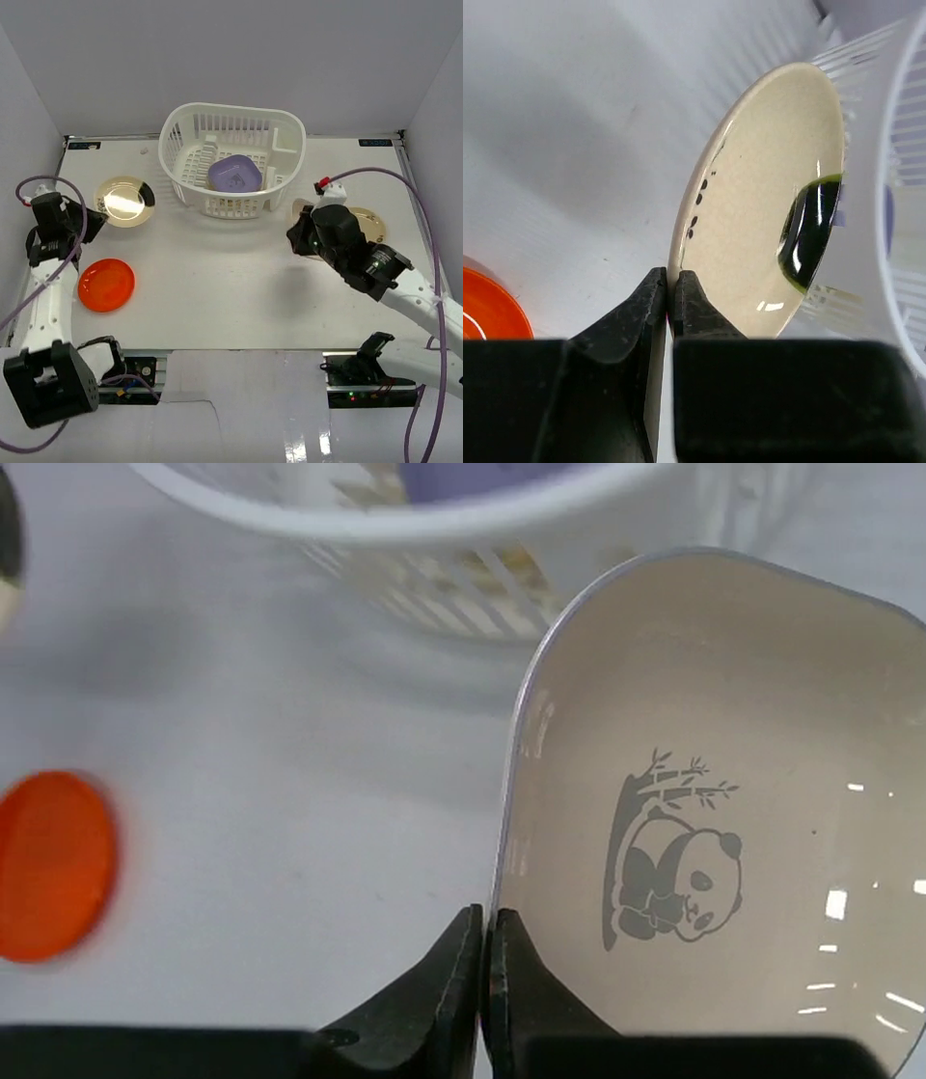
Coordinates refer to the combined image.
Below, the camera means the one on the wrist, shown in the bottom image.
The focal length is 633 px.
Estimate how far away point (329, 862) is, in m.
0.409
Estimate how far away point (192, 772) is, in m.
0.457
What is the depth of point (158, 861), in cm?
45.8
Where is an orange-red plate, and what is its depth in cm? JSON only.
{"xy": [54, 862], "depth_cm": 49.0}
